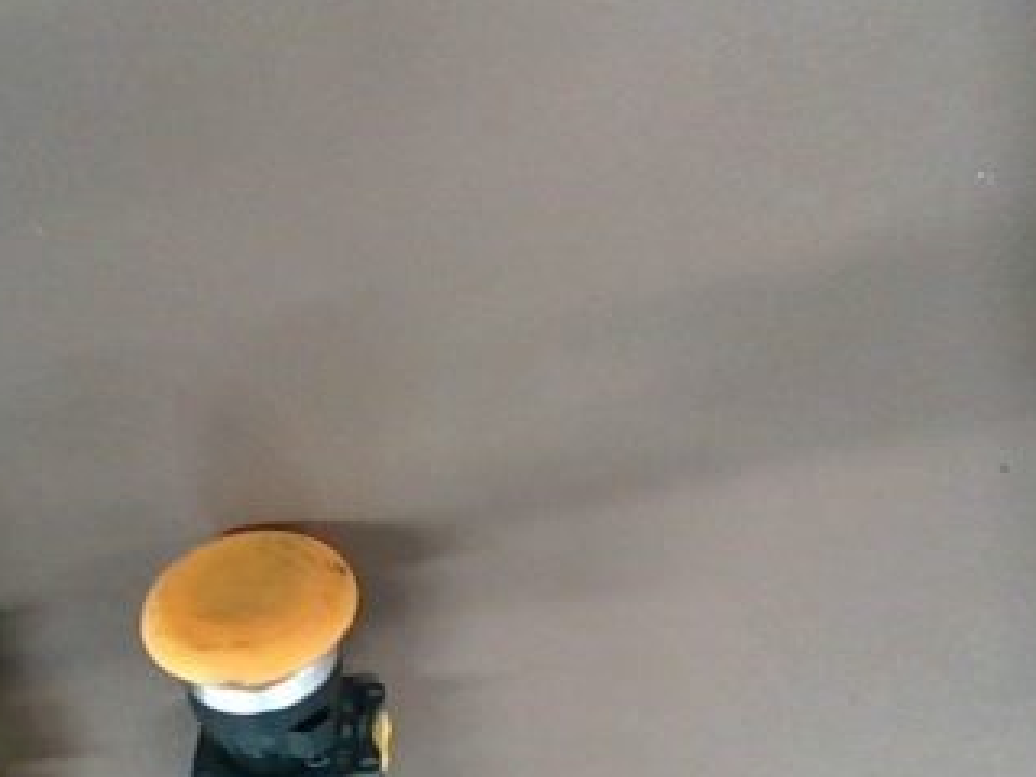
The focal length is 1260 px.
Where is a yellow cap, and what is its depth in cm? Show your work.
Position in the image: (250, 603)
Edges: (152, 658), (346, 561)
Size in pixels = √((346 − 152)² + (658 − 561)²) = 217 px
Actual size ≈ 3.9 cm
Depth = focal length × actual size ÷ size in pixels = 1260 × 3.9 ÷ 217 = 22.6 cm
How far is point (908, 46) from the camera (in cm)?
20.4
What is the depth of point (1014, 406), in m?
0.235
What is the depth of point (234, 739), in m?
0.231
